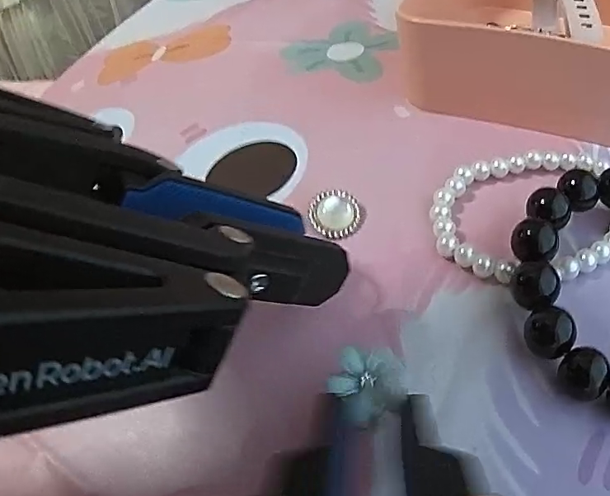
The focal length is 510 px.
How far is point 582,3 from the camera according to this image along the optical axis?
6.95 inches

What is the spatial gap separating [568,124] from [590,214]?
50 mm

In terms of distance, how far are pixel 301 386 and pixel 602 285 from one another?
0.104 m

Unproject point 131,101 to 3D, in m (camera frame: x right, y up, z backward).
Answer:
(-0.110, 0.092, -0.294)

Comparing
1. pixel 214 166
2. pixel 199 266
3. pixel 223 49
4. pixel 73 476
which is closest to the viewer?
pixel 199 266

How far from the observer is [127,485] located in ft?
0.459

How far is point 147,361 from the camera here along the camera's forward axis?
68 millimetres

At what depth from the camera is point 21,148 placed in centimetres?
9.6

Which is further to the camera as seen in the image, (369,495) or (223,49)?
(223,49)

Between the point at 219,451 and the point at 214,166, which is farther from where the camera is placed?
the point at 214,166

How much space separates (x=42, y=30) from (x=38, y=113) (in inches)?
65.97

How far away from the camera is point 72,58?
145.3 centimetres

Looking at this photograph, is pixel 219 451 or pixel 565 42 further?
pixel 565 42

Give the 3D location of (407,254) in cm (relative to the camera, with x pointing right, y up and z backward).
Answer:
(3.5, -0.2, -17.2)

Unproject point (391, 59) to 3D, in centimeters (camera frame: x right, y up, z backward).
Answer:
(4.5, 10.3, -25.9)

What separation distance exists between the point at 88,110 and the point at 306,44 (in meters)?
0.146

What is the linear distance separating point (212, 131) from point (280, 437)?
16.1 centimetres

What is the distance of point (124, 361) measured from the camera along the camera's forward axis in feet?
0.212

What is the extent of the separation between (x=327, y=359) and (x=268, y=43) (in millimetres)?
222

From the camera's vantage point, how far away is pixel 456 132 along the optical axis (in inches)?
8.23

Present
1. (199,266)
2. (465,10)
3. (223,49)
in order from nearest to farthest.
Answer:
(199,266), (465,10), (223,49)

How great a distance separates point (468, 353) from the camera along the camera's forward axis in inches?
5.65

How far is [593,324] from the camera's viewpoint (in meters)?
0.138
